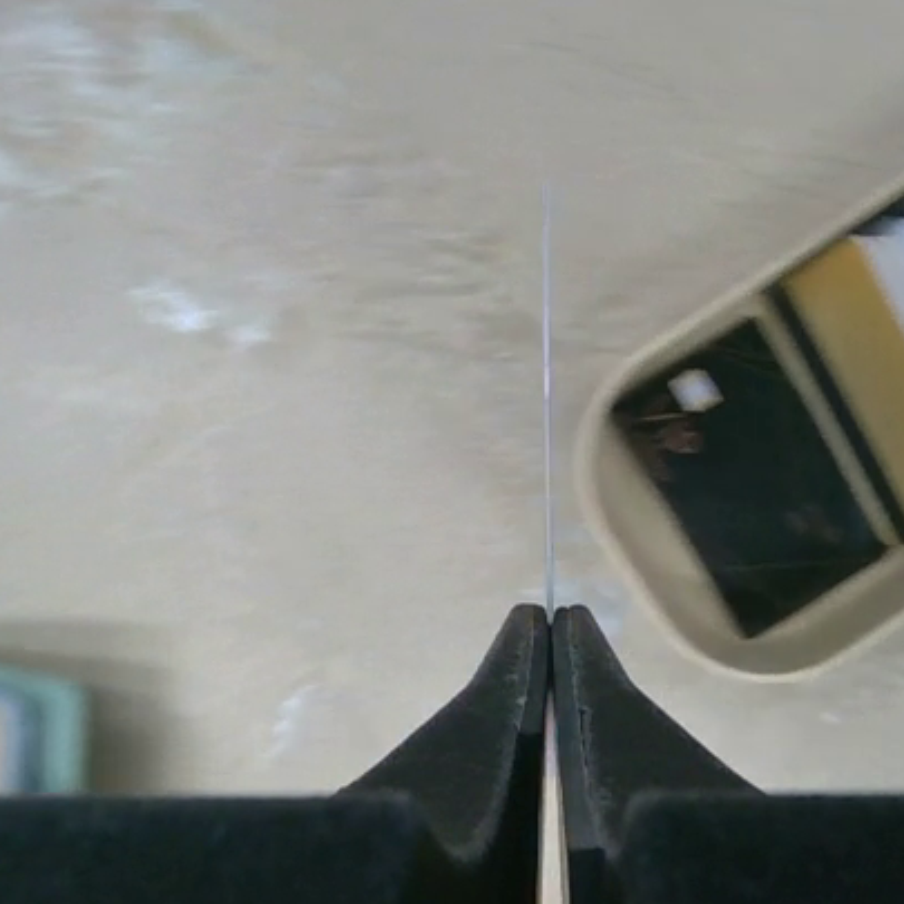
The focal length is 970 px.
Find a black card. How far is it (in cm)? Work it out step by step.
Location: (717, 422)
Edge pixels: (679, 360), (821, 595)
Span in the image = √((821 − 679)² + (595 − 360)²) = 275 px
Real span ≈ 8.5 cm
Depth = focal length × real span ÷ span in the image = 970 × 8.5 ÷ 275 = 30.0 cm
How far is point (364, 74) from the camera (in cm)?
29.5
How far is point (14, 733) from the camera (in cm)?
29.1
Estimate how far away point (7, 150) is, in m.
0.30
